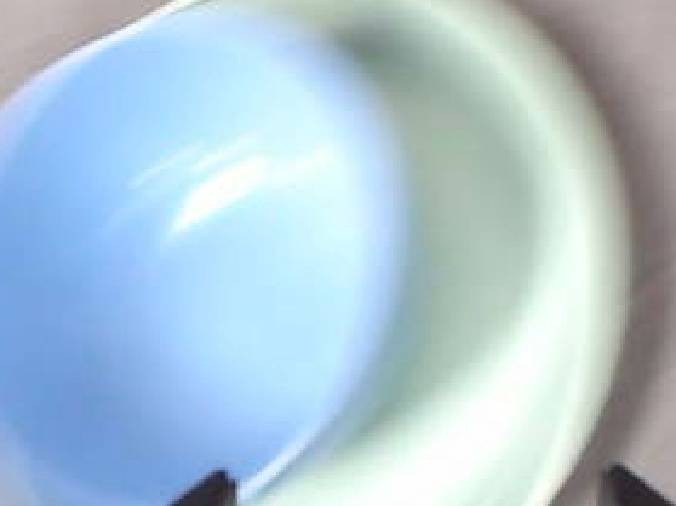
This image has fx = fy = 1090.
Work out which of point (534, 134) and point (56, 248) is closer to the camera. Point (534, 134)
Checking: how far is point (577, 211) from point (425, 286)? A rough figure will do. 5 centimeters
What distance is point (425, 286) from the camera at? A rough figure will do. 30 centimeters
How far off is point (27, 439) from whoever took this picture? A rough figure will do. 29 centimeters
